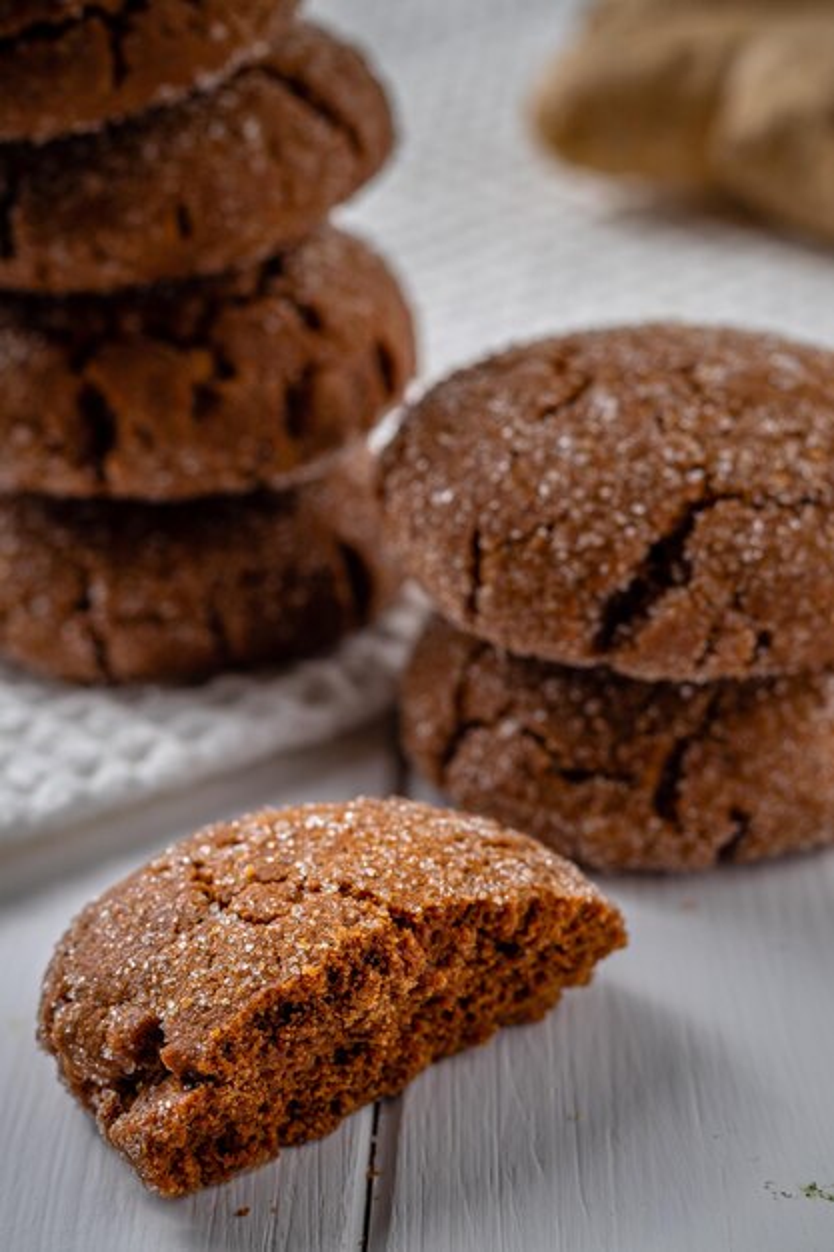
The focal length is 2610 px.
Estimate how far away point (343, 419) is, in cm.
33.5
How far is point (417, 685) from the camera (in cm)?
33.1
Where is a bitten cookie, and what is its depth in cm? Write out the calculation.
Pixel: (305, 977)
Edges: (61, 1061), (581, 877)
Span in pixels = √((581 - 61)² + (1061 - 877)²) = 552 px
True span ≈ 5.8 cm
Depth = focal length · true span / span in pixels = 2610 · 5.8 / 552 = 27.4 cm
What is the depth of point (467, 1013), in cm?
28.6
